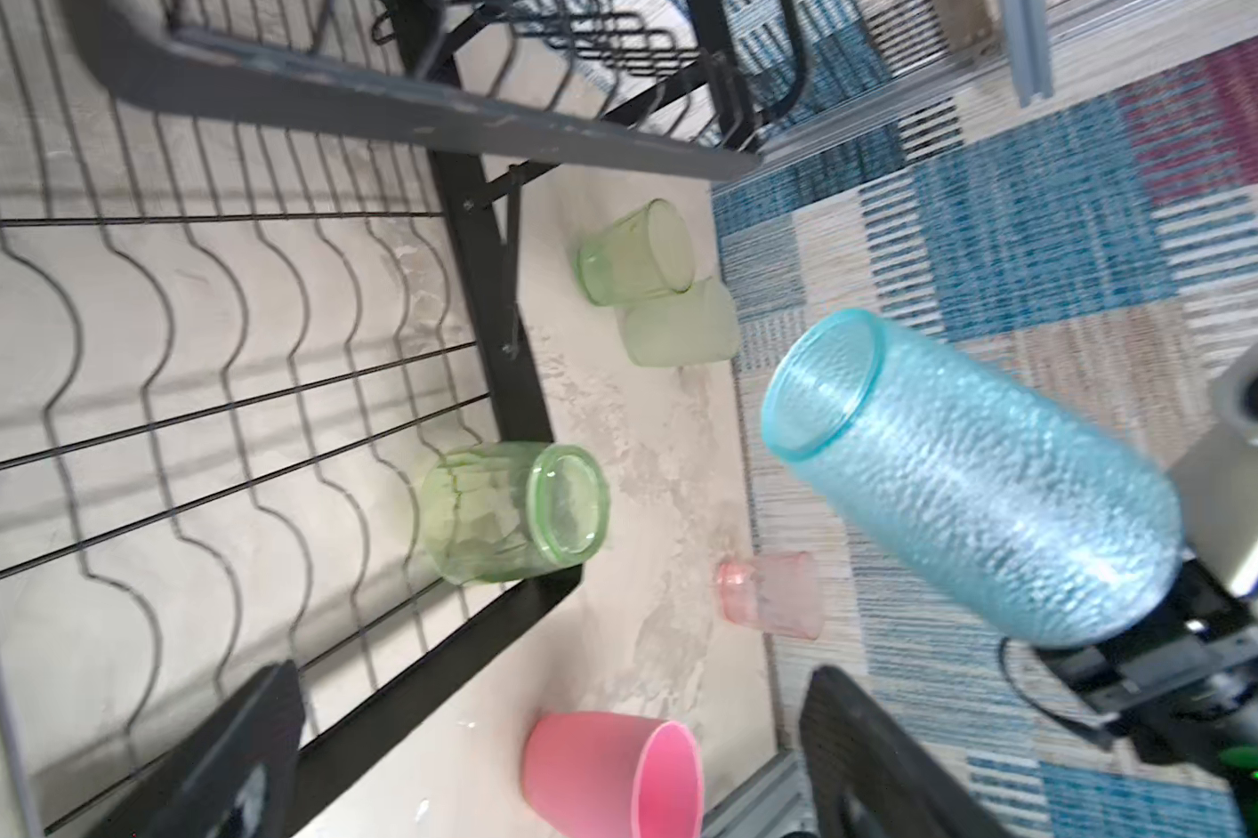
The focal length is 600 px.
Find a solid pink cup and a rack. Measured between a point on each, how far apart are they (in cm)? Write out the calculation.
Solid pink cup: at (611, 772), depth ~ 36.3 cm
Rack: at (154, 46), depth ~ 8.4 cm
Gap across the image ~ 29.3 cm
Depth gap = 36.3 - 8.4 = 27.9 cm
Distance = sqrt(gap across the image**2 + depth gap**2) = sqrt(29.3**2 + 27.9**2) = 40.5 cm
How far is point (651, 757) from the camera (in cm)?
41.0
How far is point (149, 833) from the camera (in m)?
0.063
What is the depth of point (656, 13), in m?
0.635
